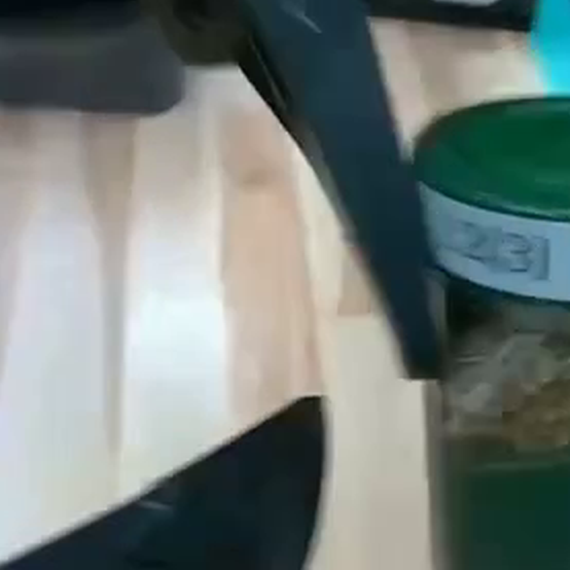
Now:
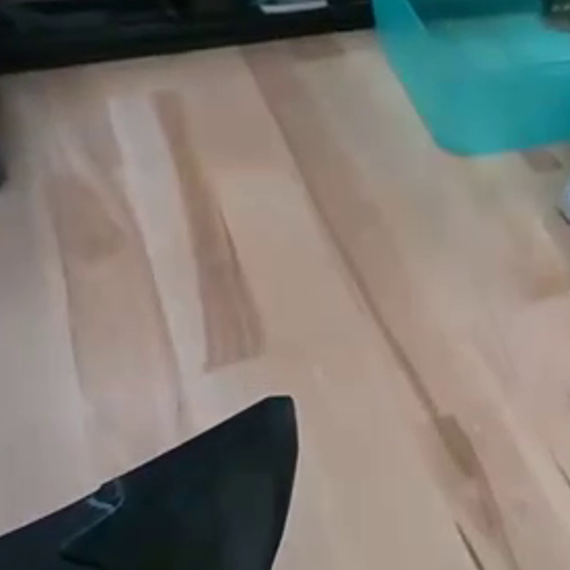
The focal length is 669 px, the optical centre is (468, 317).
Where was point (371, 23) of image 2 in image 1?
[527, 28]
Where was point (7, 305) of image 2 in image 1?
[169, 211]
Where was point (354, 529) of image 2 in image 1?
hidden
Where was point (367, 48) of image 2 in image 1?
[518, 46]
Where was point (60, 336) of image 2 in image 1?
[213, 250]
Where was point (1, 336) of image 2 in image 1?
[161, 237]
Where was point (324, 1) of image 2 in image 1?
out of view
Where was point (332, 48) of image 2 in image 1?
[490, 43]
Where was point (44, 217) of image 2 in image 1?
[212, 138]
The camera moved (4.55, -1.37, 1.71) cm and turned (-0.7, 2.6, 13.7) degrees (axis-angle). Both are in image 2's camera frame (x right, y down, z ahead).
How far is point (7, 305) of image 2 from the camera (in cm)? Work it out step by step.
In image 1: (169, 211)
Lens distortion: too large to triangulate
Depth ≈ 32.8 cm
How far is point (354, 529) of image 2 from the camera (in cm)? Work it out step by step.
In image 1: hidden, so can't triangulate
Depth ≈ 28.0 cm
